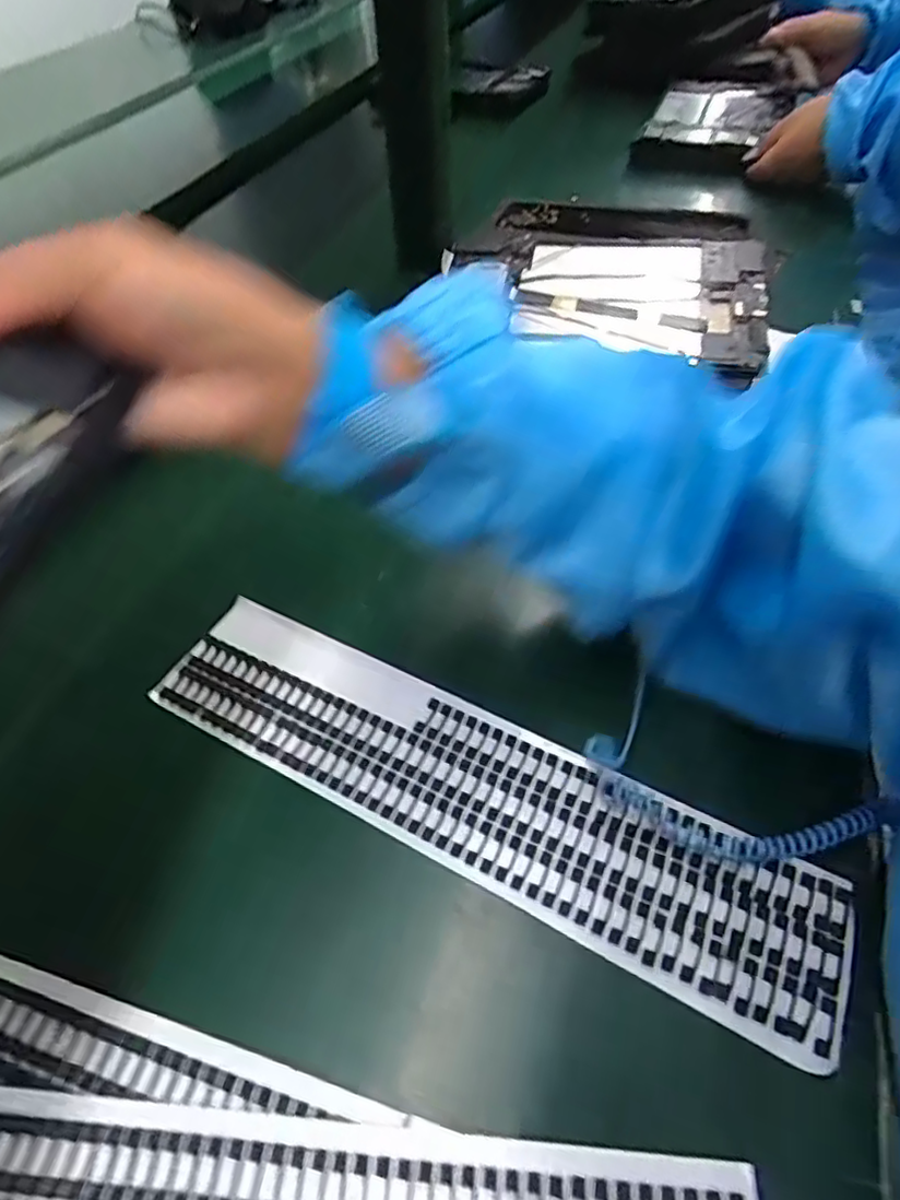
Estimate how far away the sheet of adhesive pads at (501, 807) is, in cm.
29.7
